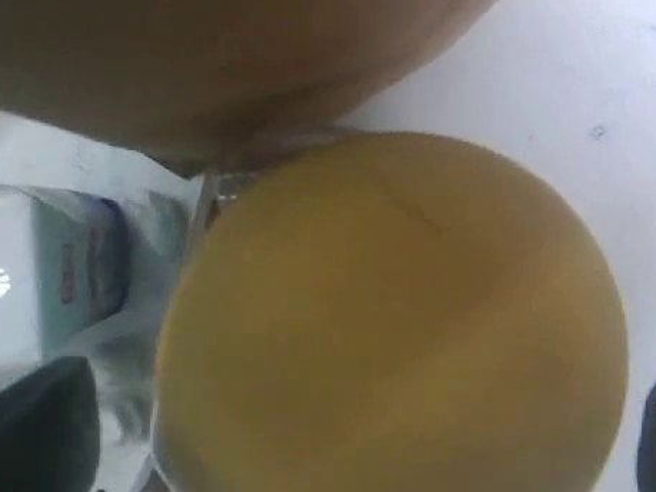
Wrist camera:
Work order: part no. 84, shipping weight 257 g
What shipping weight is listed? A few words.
257 g
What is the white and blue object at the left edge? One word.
carton
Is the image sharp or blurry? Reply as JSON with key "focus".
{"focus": "blurry"}
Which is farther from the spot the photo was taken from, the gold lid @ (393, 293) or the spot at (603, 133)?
the spot at (603, 133)
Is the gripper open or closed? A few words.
Open, fingers wide apart
